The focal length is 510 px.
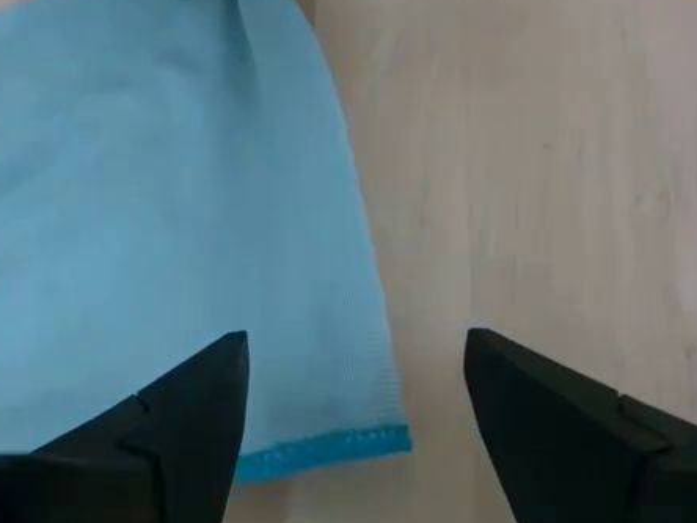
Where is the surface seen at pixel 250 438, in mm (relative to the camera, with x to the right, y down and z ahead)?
(-27, 49, 137)

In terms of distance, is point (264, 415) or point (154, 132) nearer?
point (264, 415)

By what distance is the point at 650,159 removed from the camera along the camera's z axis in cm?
14.3

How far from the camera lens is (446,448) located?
13.0 centimetres

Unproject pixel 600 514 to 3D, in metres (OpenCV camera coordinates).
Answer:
(0.032, 0.032, 0.066)

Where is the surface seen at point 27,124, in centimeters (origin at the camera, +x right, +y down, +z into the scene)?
(-12.1, -5.1, 18.0)

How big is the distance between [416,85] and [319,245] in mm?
59

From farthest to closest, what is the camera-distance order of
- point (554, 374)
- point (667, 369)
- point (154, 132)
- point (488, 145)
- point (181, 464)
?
1. point (154, 132)
2. point (488, 145)
3. point (667, 369)
4. point (554, 374)
5. point (181, 464)

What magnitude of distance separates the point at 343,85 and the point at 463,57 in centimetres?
3.8

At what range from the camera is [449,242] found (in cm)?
14.5

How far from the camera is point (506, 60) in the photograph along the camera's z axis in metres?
0.16

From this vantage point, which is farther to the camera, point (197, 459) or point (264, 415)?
point (264, 415)

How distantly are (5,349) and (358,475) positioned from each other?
0.12 meters

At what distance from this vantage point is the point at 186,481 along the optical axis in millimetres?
64

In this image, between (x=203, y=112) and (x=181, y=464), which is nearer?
(x=181, y=464)

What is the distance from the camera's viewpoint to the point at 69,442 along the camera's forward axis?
0.189ft

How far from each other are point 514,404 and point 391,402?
53mm

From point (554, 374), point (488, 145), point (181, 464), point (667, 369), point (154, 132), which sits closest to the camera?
point (181, 464)

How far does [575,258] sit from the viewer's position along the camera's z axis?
139 millimetres

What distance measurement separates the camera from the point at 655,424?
0.07 m

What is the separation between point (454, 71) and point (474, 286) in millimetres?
68

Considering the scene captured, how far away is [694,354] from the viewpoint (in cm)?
12.8

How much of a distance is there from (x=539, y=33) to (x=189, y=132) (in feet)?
0.38
